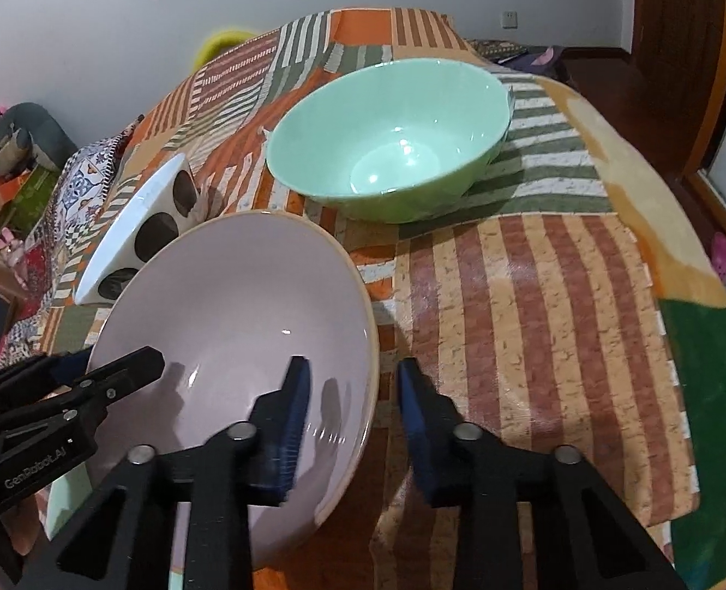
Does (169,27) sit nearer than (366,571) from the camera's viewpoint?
No

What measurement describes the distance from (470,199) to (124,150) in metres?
0.792

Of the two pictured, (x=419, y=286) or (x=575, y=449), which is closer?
(x=575, y=449)

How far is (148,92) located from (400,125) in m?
1.487

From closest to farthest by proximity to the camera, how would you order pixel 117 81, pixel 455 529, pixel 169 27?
pixel 455 529
pixel 169 27
pixel 117 81

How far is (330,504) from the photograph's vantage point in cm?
8.2

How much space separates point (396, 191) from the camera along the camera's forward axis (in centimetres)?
13.5

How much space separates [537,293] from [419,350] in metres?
0.059

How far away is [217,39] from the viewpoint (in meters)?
0.970

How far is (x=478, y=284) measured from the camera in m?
0.148

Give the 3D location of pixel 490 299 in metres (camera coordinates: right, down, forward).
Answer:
(0.056, 0.002, 0.143)

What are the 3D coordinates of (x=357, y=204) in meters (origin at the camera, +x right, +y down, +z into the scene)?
(-0.003, -0.040, 0.147)

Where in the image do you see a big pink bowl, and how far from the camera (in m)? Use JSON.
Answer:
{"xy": [239, 318], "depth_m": 0.165}

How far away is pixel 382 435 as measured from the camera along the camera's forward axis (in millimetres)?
130

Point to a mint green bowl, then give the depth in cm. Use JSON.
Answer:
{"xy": [393, 138], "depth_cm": 21.5}

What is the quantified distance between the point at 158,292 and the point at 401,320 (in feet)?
0.425

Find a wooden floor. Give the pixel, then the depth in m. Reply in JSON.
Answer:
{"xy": [600, 67], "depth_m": 1.160}

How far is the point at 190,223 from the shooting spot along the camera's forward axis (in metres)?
0.199

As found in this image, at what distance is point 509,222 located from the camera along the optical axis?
15.8 cm

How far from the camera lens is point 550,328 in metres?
0.125
